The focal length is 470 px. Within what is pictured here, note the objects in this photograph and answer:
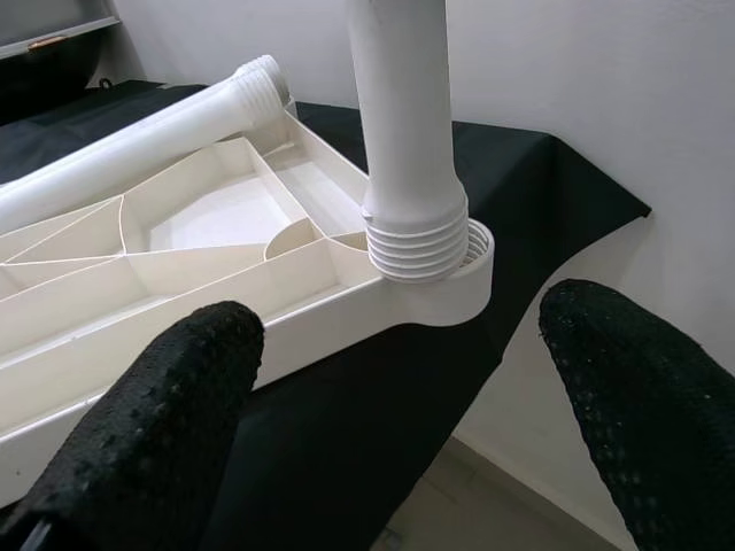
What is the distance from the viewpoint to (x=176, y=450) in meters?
0.06

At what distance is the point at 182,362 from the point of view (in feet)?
0.23

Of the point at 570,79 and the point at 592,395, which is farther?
the point at 570,79

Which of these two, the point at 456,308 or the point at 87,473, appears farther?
the point at 456,308

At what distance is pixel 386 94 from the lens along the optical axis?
0.548 ft

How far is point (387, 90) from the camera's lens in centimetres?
16.6

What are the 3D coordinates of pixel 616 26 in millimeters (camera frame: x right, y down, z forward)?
(175, -178, 327)

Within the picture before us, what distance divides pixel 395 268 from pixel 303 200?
169mm

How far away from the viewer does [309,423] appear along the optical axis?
0.755 ft

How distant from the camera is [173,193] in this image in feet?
1.29

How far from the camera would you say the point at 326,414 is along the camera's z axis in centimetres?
23.5

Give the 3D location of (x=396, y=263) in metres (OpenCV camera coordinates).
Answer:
(0.012, -0.006, 0.212)

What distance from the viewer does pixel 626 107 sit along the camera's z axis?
13.82 inches

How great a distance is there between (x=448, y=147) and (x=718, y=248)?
0.985 ft

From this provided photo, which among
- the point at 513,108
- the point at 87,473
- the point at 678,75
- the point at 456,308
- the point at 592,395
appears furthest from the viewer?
the point at 513,108

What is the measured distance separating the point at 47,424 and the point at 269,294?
0.381 ft

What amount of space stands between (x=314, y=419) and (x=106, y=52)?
1008 millimetres

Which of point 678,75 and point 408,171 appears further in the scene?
point 678,75

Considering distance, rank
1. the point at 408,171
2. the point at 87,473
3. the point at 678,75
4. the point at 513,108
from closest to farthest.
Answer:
1. the point at 87,473
2. the point at 408,171
3. the point at 678,75
4. the point at 513,108

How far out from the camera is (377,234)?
209mm

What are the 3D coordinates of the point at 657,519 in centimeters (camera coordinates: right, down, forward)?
(4.1, 3.5, 6.6)

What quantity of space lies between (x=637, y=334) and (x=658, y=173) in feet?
1.16

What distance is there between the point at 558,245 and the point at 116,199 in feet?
1.20
